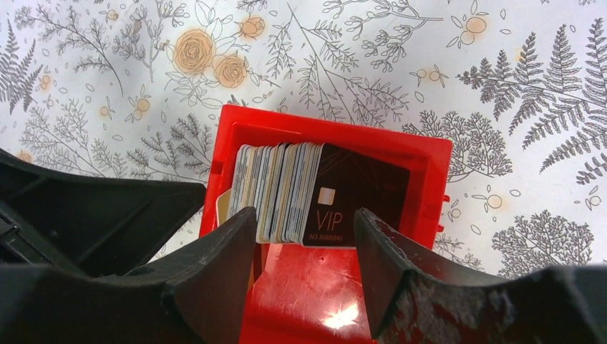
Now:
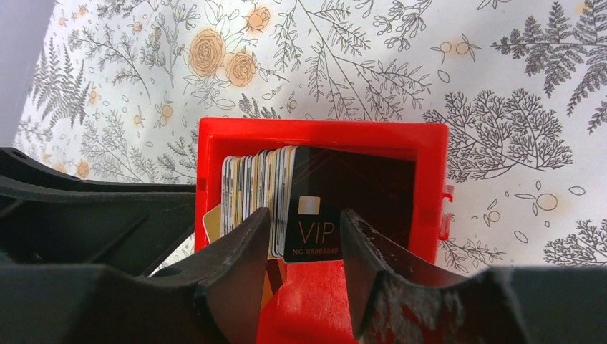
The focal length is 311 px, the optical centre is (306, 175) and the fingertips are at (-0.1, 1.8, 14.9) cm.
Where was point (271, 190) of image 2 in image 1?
[288, 180]
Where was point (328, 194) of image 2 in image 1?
[341, 188]
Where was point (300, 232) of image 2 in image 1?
[317, 219]
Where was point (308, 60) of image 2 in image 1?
[301, 71]
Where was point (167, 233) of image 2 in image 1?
[170, 218]
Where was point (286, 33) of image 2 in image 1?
[280, 44]
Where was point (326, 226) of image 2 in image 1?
[336, 216]
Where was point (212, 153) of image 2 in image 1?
[232, 138]
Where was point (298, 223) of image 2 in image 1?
[317, 211]
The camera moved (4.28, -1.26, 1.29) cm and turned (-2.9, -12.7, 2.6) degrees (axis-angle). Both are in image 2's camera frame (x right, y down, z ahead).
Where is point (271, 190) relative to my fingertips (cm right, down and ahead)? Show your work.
Match in image 1: (288, 180)
Lens distortion: small
Corrected for the turn = (288, 180) rotated by (2.9, 12.7, -2.6) degrees = (357, 163)
Parallax in x = 357 − 271 = 86 px
Pixels from centre = 357 − 306 = 51 px
Depth = (focal length × move right − pixels from centre × move ahead) ÷ parallax = (311 × 4.28 − 51 × 1.29) ÷ 86 = (1331.08 − 65.79) ÷ 86 = 1265.29 ÷ 86 = 14.7 cm
Right of the camera = (x − centre x) × depth ÷ focal length = (271 − 306) × 14.7 ÷ 311 = -1.7 cm
Down from the camera = (y − centre y) × depth ÷ focal length = (190 − 175) × 14.7 ÷ 311 = 0.7 cm
From the fingertips = (right, down, depth) − fingertips = (-1.7, 0.7, 14.7) − (-0.1, 1.8, 14.9) = (-1.6, -1.1, -0.2) cm
Would closing now pinch that exact spot? maybe
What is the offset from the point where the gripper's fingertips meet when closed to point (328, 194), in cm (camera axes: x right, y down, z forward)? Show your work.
Match in image 1: (341, 188)
Lens distortion: small
Corrected for the turn = (341, 188) rotated by (2.9, 12.7, -2.6) degrees = (414, 169)
Parallax in x = 414 − 328 = 86 px
Pixels from centre = 414 − 306 = 108 px
Depth = (focal length × move right − pixels from centre × move ahead) ÷ parallax = (311 × 4.28 − 108 × 1.29) ÷ 86 = (1331.08 − 139.32) ÷ 86 = 1191.76 ÷ 86 = 13.9 cm
Right of the camera = (x − centre x) × depth ÷ focal length = (328 − 306) × 13.9 ÷ 311 = 1.0 cm
Down from the camera = (y − centre y) × depth ÷ focal length = (194 − 175) × 13.9 ÷ 311 = 0.8 cm
From the fingertips = (right, down, depth) − fingertips = (1.0, 0.8, 13.9) − (-0.1, 1.8, 14.9) = (1.1, -1.0, -1.0) cm
Would closing now pinch that exact spot? maybe
